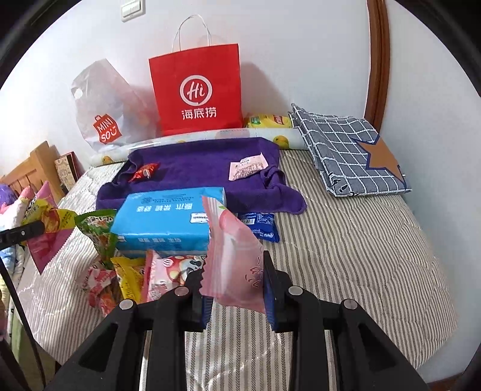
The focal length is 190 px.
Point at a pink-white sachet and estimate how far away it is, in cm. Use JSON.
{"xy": [248, 164], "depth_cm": 34.9}
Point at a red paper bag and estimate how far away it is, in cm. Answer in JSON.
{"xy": [196, 90], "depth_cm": 38.6}
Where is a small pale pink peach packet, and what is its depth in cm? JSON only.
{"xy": [232, 255], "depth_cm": 8.8}
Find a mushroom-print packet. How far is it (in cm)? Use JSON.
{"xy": [177, 267], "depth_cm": 17.0}
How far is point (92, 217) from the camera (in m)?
0.206
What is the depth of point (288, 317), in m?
0.066
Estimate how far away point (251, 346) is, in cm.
15.5
